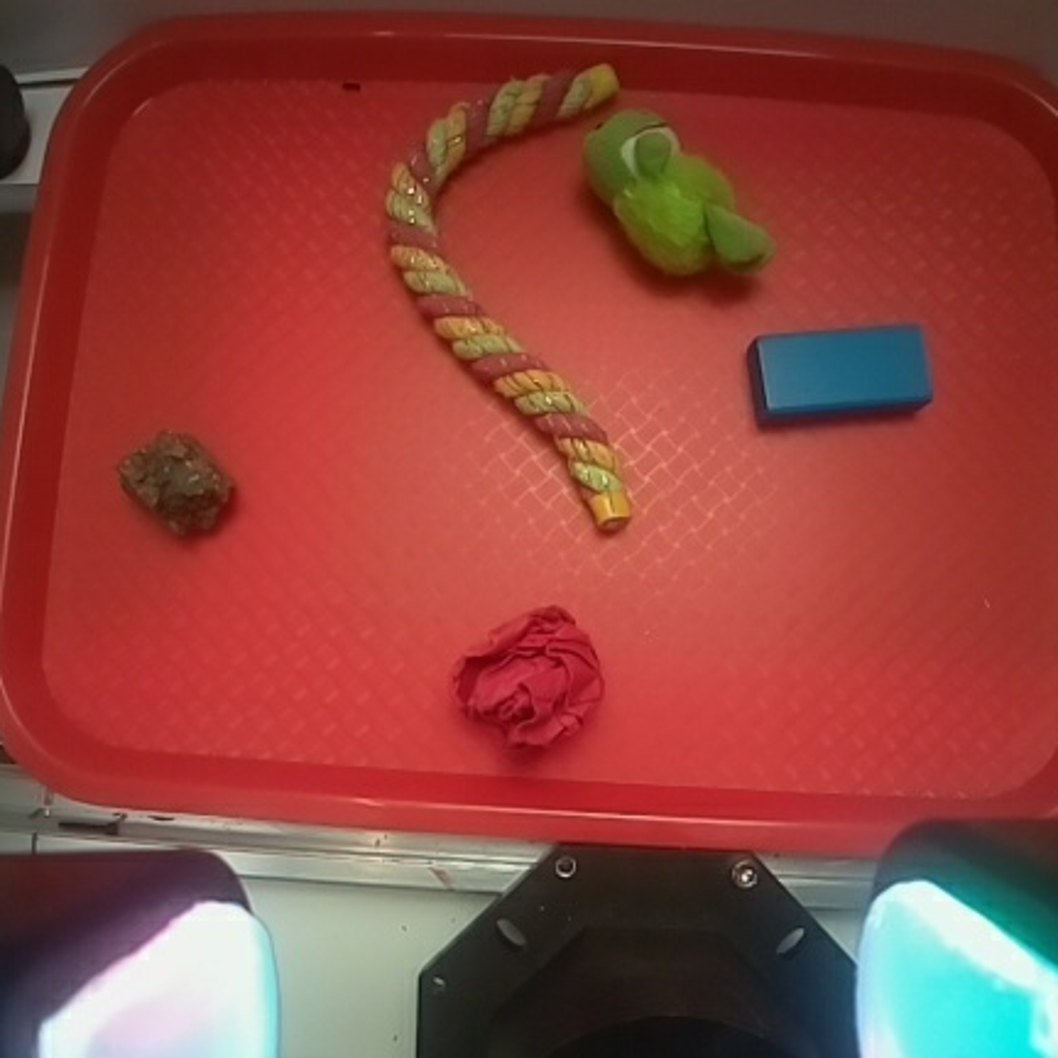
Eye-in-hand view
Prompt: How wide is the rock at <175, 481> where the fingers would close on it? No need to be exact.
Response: Around 4 cm.

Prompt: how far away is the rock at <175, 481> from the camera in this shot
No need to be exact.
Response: Around 28 cm.

